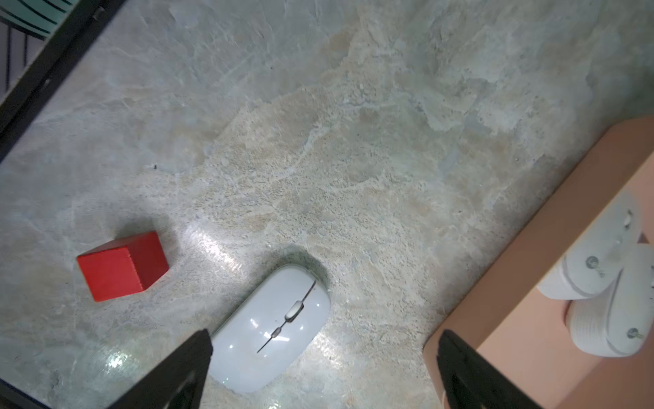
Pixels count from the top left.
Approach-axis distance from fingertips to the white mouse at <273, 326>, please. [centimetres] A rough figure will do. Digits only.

5

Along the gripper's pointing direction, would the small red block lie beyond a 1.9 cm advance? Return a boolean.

true

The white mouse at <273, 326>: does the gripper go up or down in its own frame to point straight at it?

down

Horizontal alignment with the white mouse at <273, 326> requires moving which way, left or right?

left

